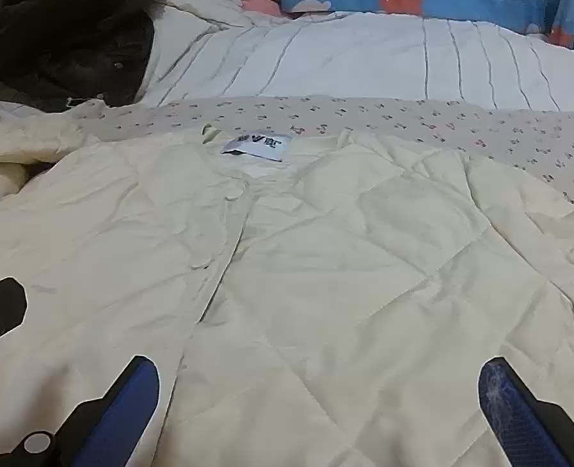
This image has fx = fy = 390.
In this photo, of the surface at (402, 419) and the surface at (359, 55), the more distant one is the surface at (359, 55).
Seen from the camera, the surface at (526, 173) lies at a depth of 0.30 meters.
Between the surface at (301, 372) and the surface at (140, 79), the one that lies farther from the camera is the surface at (140, 79).
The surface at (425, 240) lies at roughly 0.25 meters from the camera.
